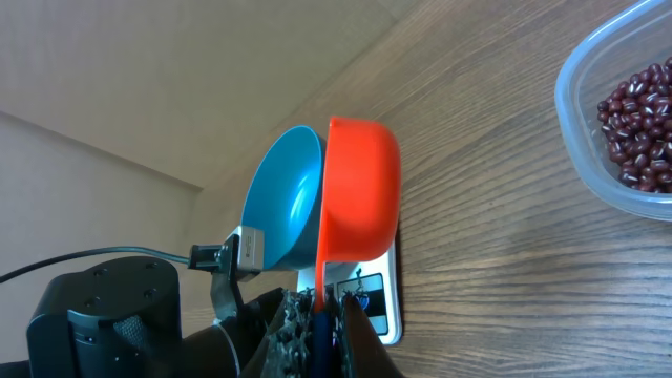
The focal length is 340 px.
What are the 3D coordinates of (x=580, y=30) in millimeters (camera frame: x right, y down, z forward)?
(200, -127, 274)

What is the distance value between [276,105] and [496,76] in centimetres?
45.5

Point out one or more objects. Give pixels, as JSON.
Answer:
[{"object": "red-orange measuring cup", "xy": [362, 189]}]

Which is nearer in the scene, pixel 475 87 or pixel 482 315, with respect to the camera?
pixel 482 315

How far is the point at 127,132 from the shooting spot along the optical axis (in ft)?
2.668

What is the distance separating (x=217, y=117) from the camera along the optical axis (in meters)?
0.736

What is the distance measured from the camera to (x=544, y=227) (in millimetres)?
245

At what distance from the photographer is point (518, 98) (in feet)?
0.976

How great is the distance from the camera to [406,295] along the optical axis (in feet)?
1.046

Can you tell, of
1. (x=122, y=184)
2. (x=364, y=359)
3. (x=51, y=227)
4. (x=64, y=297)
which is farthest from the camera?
(x=122, y=184)

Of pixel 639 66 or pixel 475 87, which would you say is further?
pixel 475 87

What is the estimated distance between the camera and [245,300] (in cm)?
57.3

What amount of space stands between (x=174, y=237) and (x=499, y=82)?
98.2 cm

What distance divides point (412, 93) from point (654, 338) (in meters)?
0.313

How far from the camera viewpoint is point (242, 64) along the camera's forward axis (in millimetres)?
600

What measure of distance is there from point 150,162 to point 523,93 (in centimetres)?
92.0

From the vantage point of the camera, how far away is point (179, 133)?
0.799 metres

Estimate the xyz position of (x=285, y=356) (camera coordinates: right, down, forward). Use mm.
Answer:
(-9, 31, 62)
